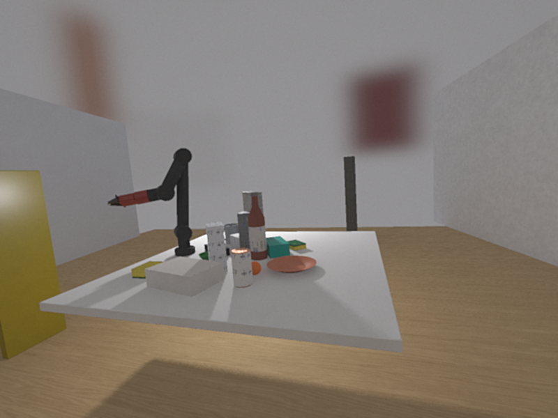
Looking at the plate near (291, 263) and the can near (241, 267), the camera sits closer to the can.
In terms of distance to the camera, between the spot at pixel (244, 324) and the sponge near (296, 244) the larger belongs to the sponge near (296, 244).
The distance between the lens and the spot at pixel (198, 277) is 87.6cm.
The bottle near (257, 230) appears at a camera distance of 116.9cm.
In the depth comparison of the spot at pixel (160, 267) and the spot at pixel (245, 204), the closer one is the spot at pixel (160, 267).
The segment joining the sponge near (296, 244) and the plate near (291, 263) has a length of 21.4cm.
